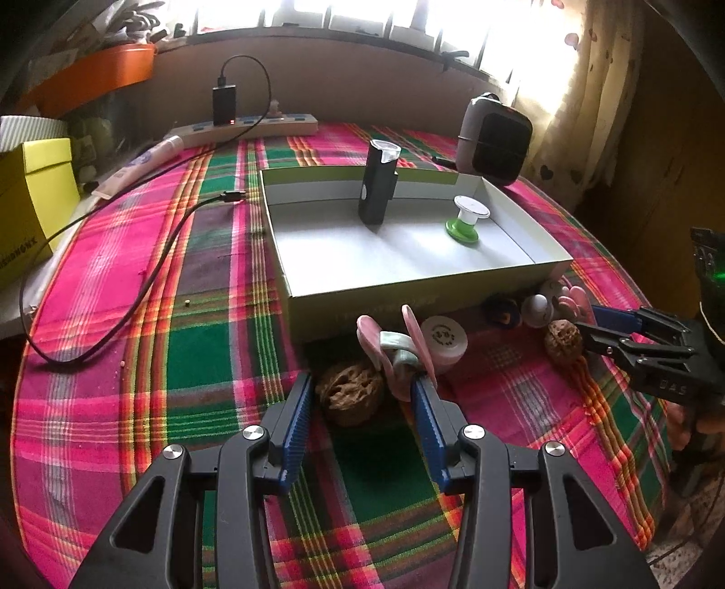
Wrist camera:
Depth reading at pixel column 207, row 315? No need to be exact. Answer in a sentence.
Answer:
The estimated depth of pixel column 207, row 315 from the camera is 143 millimeters.
Measure how far pixel column 289, row 105 and pixel column 144, row 216 are from each other. No need to be exact. Answer in a sentence.
Answer:
Taking depth into account, pixel column 289, row 105 and pixel column 144, row 216 are 438 millimeters apart.
Tell me how far into the scene pixel column 398, row 140 sits, measured from the camera. No need to be exact. Answer in a sentence.
Answer:
The range from the camera to pixel column 398, row 140 is 453 millimeters.
How far away does pixel column 144, row 216 sit from the point where this was shot? No need to be exact. Answer in a sentence.
Answer:
Seen from the camera, pixel column 144, row 216 lies at a depth of 192 millimeters.
So how far away from us is pixel column 289, row 105 in this picture? No need to be exact. Answer in a sentence.
Answer:
Looking through the camera, pixel column 289, row 105 is about 462 millimeters away.
Give me the range from the camera to pixel column 422, row 373. No need to be exact. Answer in a sentence.
Answer:
The range from the camera to pixel column 422, row 373 is 112 millimeters.
Checking: how far is pixel column 345, row 310 from my camera right now? No need to be exact. Answer in a sentence.
Answer:
The camera depth at pixel column 345, row 310 is 130 millimeters.
Please tell me the depth of pixel column 419, row 523 as seen from the camera. No need to be exact. Answer in a sentence.
Answer:
From the viewpoint of this photo, pixel column 419, row 523 is 93 millimeters away.
